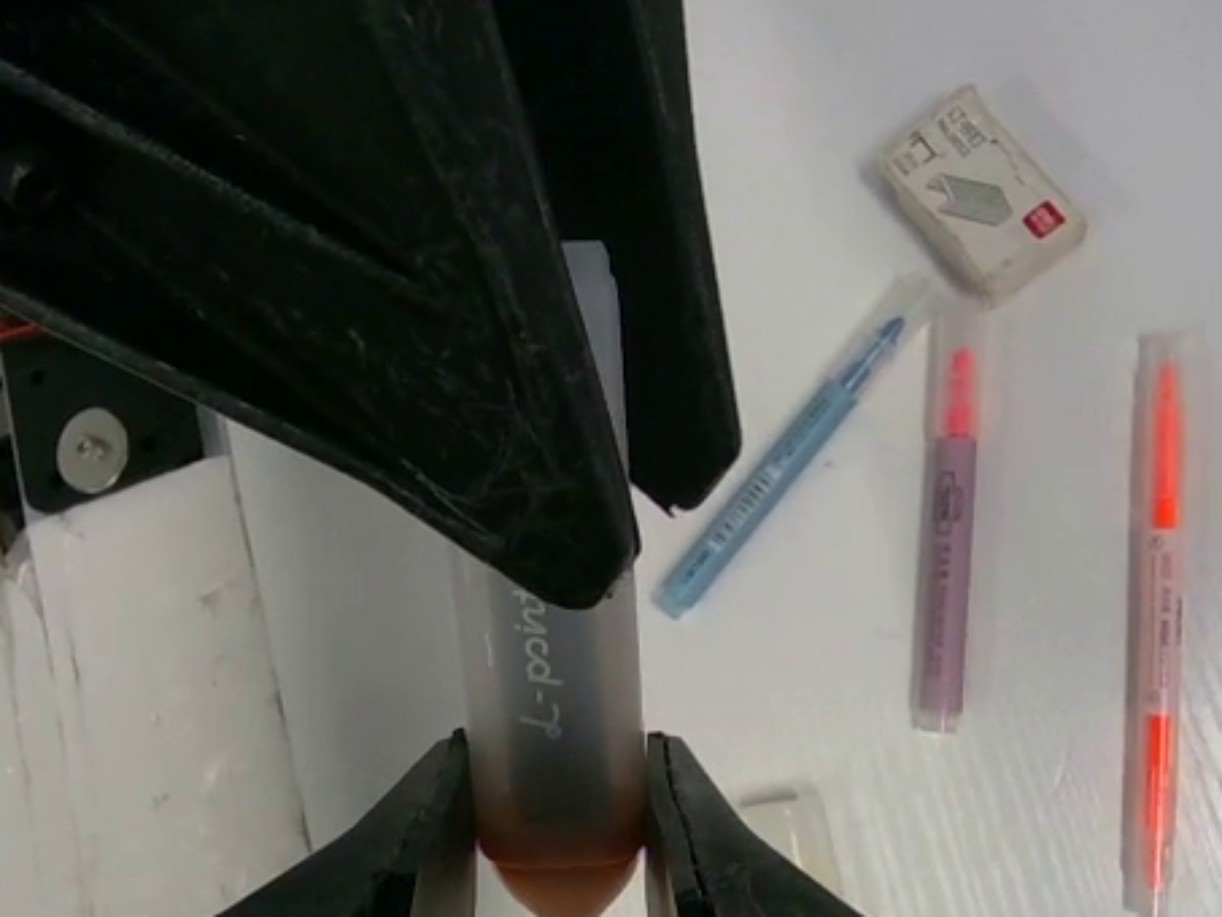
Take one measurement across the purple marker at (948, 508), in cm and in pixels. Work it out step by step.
True size: about 11.8 cm
Endpoints: (938, 732), (958, 306)
Size in the image = sqrt((958 - 938)^2 + (732 - 306)^2) = 426 px
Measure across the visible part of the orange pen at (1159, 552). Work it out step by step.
True size: about 15.2 cm
Endpoints: (1149, 915), (1166, 335)
Size in the image = sqrt((1166 - 1149)^2 + (915 - 335)^2) = 580 px
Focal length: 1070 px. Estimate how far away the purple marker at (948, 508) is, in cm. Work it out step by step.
Depth = focal length * true size / size in the image = 1070 * 11.8 / 426 = 29.6 cm
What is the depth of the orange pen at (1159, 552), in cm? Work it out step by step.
Depth = focal length * true size / size in the image = 1070 * 15.2 / 580 = 28.0 cm
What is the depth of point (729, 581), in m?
0.310
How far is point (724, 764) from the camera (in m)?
0.307
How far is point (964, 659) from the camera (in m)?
0.286
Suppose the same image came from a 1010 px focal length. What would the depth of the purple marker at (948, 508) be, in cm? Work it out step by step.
Depth = focal length * true size / size in the image = 1010 * 11.8 / 426 = 28.0 cm
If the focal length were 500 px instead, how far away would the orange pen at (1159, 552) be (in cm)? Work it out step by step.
Depth = focal length * true size / size in the image = 500 * 15.2 / 580 = 13.1 cm
